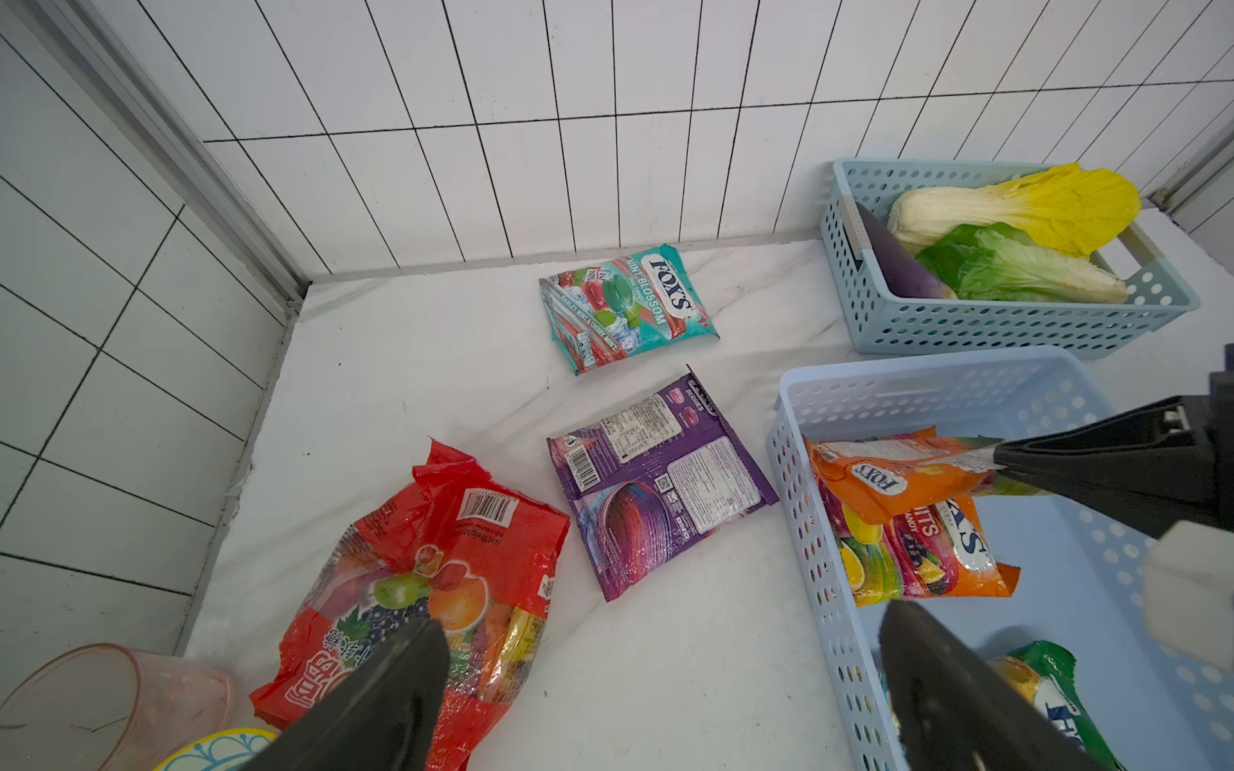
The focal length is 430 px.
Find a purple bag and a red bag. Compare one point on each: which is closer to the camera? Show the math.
Purple bag: pixel (657, 472), depth ≈ 35.1 cm
Red bag: pixel (452, 555), depth ≈ 28.8 cm
Comparison: 28.8 < 35.1
Closer: red bag
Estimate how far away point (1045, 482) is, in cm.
21.7
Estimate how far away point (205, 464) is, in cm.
37.6
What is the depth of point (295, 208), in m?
0.44
